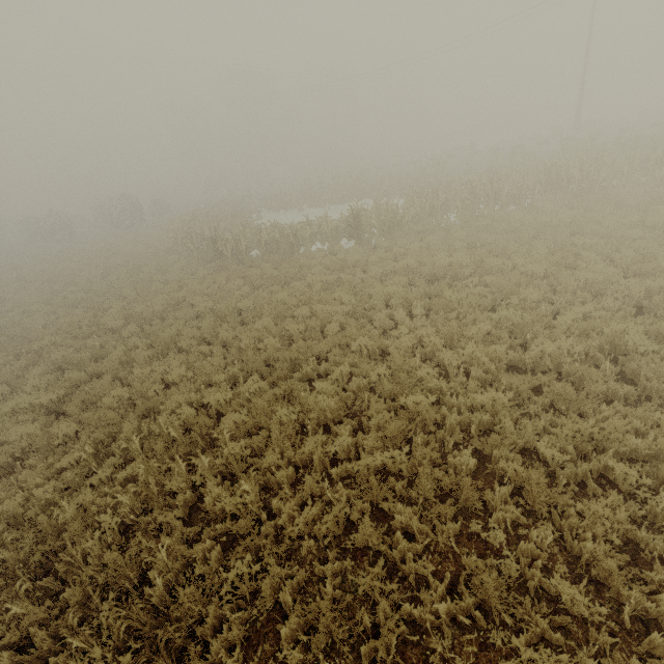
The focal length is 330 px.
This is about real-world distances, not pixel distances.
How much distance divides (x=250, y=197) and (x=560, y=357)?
33051mm

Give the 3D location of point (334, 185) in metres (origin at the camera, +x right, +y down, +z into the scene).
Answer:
(0.24, -13.81, 31.23)

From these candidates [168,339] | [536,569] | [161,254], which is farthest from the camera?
[161,254]

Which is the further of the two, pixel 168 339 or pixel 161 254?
pixel 161 254

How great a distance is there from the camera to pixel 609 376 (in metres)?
6.31

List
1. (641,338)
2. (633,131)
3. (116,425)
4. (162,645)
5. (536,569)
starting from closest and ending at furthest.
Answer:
(162,645), (536,569), (641,338), (116,425), (633,131)

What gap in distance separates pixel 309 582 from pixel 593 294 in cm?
961

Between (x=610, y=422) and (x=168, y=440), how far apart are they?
7.75 meters

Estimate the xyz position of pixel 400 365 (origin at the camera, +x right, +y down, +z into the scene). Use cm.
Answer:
(157, 77, 755)

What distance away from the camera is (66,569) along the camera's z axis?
15.3ft

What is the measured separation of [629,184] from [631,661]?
2034 cm

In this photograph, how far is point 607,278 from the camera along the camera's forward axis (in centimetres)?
932

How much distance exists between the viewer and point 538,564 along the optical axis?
394 centimetres

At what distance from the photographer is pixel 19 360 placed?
12523 millimetres

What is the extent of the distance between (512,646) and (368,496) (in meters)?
2.23

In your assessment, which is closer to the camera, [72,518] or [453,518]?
[453,518]

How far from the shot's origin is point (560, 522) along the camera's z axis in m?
4.32

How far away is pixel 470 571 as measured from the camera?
12.5 ft

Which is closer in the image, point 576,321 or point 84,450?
point 84,450

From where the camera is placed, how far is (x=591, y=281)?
9.09 metres

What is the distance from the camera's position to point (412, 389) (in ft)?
22.1
